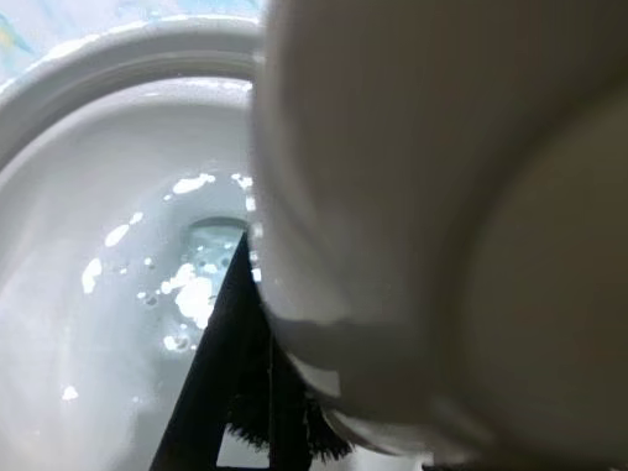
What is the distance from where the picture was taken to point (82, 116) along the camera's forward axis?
433 millimetres

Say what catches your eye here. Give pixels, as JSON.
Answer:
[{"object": "toilet brush", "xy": [598, 137]}]

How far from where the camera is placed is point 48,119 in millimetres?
418

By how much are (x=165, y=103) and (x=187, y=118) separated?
19 millimetres

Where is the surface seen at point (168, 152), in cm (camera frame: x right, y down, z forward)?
(-8.8, -4.9, 48.4)

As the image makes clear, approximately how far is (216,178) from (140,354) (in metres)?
0.127

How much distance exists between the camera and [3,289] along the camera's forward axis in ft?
1.489

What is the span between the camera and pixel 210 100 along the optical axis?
446 millimetres

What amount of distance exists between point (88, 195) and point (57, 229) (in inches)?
1.07

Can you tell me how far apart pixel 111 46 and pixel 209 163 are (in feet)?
0.444

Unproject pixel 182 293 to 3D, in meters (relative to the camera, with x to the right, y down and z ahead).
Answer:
(-0.092, 0.041, 0.553)

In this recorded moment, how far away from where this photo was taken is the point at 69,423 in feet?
1.598

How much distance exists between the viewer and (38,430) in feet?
1.550

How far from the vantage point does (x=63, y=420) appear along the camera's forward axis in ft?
1.592

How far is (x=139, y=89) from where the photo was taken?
1.428 feet
